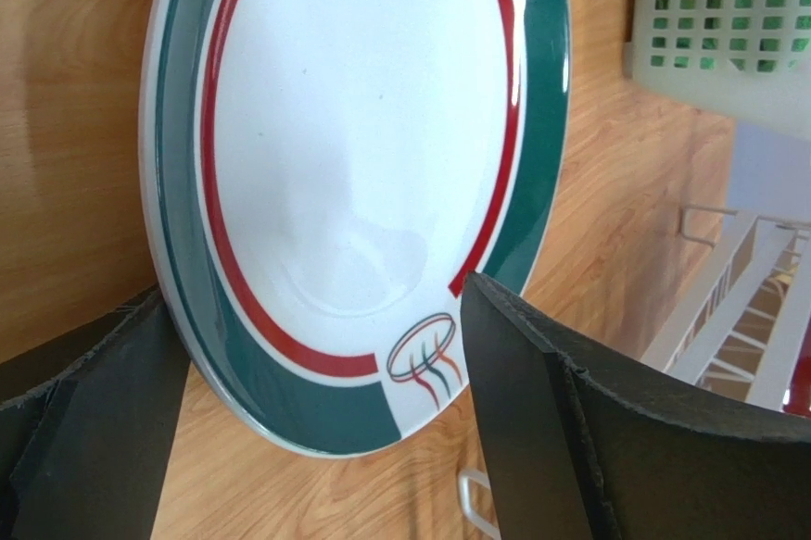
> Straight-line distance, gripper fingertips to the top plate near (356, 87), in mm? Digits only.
63
